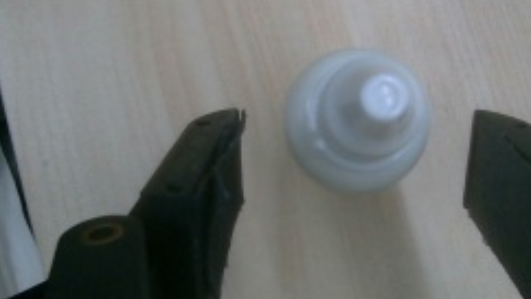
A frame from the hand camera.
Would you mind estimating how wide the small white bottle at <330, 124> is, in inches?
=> The small white bottle at <330, 124>: about 1.7 inches.
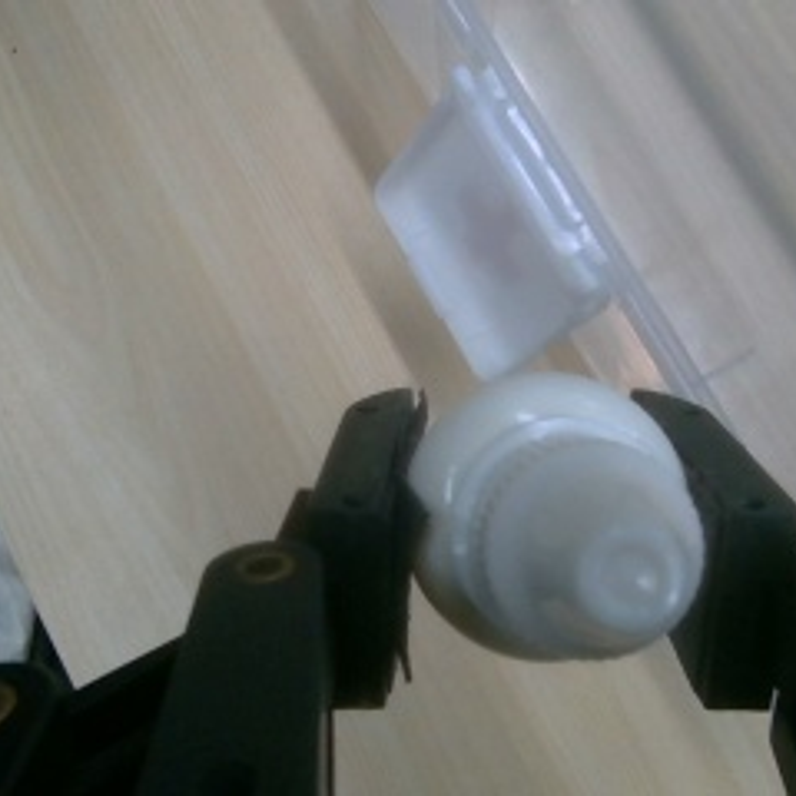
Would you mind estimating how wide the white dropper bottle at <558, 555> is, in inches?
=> The white dropper bottle at <558, 555>: about 1.1 inches.
